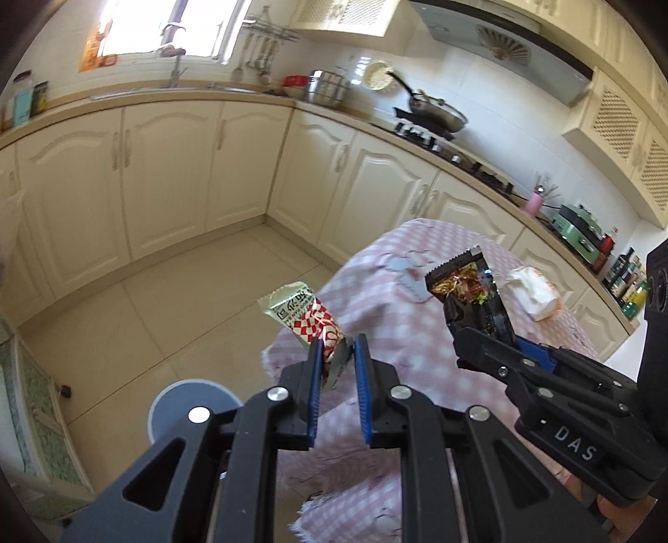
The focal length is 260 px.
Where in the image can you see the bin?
[190, 403]

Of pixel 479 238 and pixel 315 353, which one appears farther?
pixel 479 238

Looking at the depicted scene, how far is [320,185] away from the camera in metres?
1.23

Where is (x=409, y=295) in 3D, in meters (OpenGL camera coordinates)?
(0.072, -0.016, -0.246)

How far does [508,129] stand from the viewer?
102.5 cm

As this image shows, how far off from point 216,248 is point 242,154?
50.3 cm

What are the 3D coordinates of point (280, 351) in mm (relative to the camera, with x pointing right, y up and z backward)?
(-106, -136, -466)

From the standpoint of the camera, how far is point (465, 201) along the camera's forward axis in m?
0.88

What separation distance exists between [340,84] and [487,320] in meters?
1.67

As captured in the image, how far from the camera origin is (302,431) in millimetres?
67

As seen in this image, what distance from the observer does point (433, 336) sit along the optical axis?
214mm

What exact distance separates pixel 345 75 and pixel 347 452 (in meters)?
1.78

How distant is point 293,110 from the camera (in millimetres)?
1113

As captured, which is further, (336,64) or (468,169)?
(336,64)

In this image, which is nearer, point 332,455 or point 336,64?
point 332,455

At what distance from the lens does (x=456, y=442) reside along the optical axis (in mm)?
63

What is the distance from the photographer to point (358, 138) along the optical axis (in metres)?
1.02

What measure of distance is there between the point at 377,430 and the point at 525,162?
5.254ft
